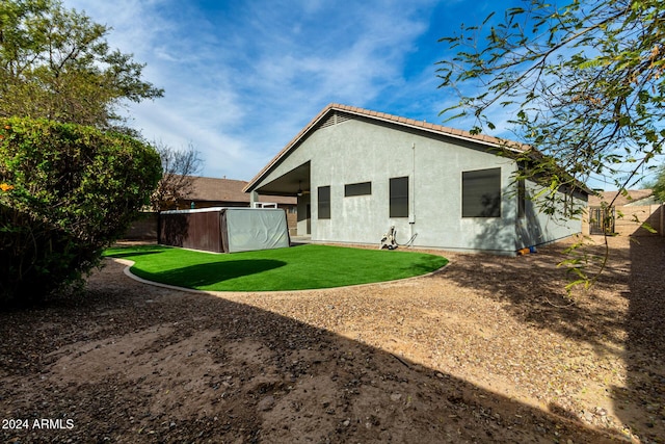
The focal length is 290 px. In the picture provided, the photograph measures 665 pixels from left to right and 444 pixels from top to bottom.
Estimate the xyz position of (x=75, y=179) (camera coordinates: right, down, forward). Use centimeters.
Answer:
(-434, -72, 487)

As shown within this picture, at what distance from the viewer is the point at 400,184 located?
13617mm

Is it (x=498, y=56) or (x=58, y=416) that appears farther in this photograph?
(x=498, y=56)

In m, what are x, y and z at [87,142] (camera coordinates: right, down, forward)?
(-4.16, -1.34, 4.90)

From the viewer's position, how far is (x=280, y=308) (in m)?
5.26

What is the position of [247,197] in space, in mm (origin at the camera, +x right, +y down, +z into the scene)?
(-9828, -2894, 33469)

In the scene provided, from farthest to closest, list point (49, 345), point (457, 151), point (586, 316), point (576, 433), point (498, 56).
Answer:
point (457, 151) → point (586, 316) → point (49, 345) → point (498, 56) → point (576, 433)

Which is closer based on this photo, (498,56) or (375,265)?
(498,56)

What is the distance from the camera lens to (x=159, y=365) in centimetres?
328

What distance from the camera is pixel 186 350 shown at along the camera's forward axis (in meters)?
3.61

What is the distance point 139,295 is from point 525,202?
44.2 feet

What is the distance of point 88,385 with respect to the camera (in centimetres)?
290

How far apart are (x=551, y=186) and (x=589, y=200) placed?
37.3 m

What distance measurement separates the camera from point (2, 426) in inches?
91.1

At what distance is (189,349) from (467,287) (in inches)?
226

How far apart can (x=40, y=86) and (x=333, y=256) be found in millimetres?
17317

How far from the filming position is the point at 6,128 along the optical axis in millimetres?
4348

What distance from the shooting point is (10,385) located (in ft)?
9.32

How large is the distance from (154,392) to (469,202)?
11727mm

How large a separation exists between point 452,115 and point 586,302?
5141mm

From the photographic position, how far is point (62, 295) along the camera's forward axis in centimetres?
570

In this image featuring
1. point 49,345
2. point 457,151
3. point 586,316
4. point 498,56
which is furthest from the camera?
point 457,151

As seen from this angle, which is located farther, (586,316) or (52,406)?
(586,316)
